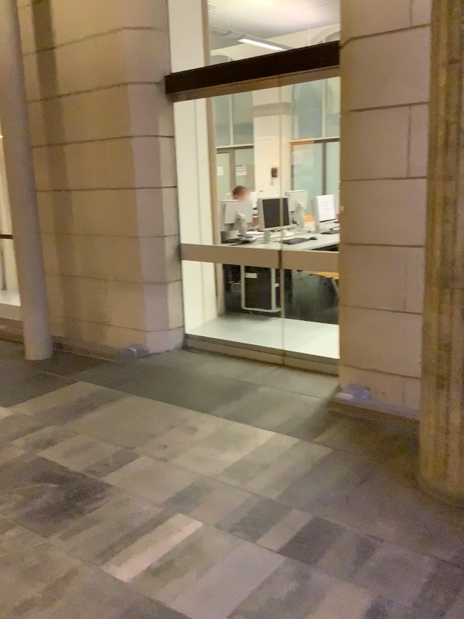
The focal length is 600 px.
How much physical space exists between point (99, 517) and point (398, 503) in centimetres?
127

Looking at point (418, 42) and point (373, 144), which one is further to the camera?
point (373, 144)

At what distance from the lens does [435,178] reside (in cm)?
235

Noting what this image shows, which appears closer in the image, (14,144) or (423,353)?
(423,353)

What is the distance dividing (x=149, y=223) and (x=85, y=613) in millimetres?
3269

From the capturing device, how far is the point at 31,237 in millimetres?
4769

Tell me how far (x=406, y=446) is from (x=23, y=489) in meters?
1.91

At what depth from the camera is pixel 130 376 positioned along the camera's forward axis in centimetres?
437

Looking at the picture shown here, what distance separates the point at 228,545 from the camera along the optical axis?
2.34 metres

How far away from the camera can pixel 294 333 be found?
15.8 feet

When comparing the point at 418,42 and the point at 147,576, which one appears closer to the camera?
the point at 147,576

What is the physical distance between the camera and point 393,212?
3490mm

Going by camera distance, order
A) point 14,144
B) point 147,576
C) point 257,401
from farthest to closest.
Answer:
point 14,144
point 257,401
point 147,576

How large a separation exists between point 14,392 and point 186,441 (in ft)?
4.93

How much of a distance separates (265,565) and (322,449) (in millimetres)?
995

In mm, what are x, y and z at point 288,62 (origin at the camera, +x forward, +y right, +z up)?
(4031, 381, 1666)

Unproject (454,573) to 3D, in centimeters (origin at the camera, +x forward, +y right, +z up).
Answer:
(213, 78, -92)

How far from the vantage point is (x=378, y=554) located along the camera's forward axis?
2251 mm

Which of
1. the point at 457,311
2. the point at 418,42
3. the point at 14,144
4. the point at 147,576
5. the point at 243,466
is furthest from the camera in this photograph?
the point at 14,144

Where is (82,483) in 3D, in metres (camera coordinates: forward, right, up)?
(2.84, -0.71, -0.82)

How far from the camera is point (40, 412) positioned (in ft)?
12.2

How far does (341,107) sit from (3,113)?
104 inches

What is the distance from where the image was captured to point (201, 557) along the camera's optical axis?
227cm
